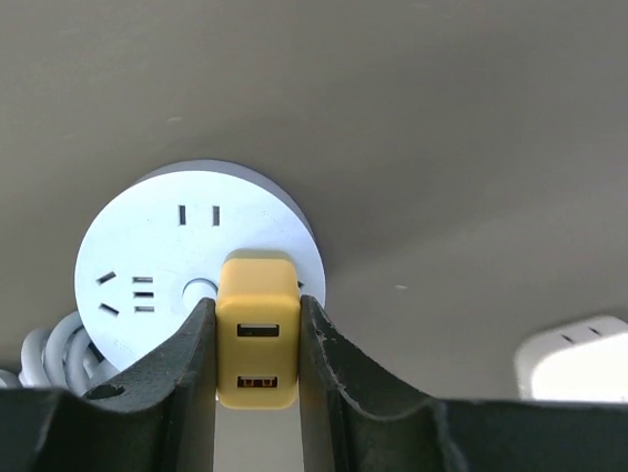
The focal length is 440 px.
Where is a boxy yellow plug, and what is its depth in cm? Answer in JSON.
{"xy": [259, 294], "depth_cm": 12.9}
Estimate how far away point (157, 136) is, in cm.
18.2
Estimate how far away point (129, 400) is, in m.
0.069
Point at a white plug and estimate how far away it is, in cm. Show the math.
Location: (155, 248)
Edge pixels: (75, 290), (303, 216)
Size in the image = √((303 − 75)² + (290 − 216)²) = 240 px
Real size ≈ 9.5 cm
Distance = focal length × real size ÷ size in the image = 440 × 9.5 ÷ 240 = 17.4 cm
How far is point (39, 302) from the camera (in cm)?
20.9
